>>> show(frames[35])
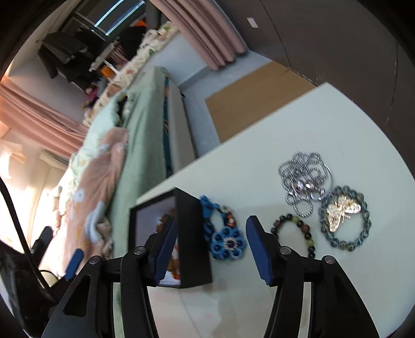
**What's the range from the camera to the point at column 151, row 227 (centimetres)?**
23.7cm

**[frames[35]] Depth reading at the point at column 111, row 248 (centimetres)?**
31.3cm

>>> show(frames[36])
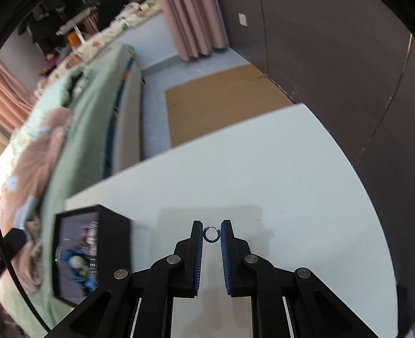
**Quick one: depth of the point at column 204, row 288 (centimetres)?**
14.4cm

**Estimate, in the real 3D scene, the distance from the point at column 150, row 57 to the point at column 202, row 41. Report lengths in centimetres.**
49.8cm

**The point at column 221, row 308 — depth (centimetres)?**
12.9cm

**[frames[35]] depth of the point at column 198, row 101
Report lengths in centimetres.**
124.0cm

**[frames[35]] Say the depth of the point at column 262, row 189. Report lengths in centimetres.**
18.3cm

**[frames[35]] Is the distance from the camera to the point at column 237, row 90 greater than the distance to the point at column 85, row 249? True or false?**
True

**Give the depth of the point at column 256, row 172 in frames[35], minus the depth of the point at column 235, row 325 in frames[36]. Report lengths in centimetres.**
8.0cm

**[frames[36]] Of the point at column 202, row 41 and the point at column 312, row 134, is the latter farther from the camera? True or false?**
False

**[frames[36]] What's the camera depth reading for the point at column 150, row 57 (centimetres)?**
127.7cm

